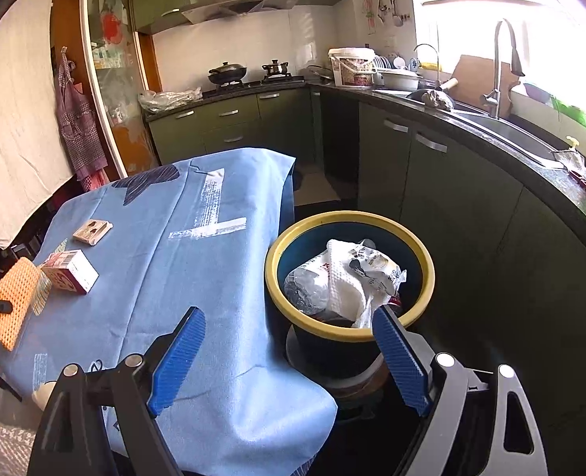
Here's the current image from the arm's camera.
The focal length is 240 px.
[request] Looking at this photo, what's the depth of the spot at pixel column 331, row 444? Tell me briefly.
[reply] That's 57.5 cm.
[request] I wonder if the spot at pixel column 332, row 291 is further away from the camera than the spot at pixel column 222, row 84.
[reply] Nope
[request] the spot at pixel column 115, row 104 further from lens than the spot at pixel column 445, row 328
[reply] Yep
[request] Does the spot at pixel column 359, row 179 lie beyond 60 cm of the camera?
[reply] Yep
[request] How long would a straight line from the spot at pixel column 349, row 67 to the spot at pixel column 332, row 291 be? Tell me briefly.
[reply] About 114.4 cm apart.
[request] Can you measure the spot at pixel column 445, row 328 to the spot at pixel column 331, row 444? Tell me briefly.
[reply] Close to 51.9 cm.
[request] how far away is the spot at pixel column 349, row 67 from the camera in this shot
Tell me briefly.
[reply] I'd say 96.2 cm.
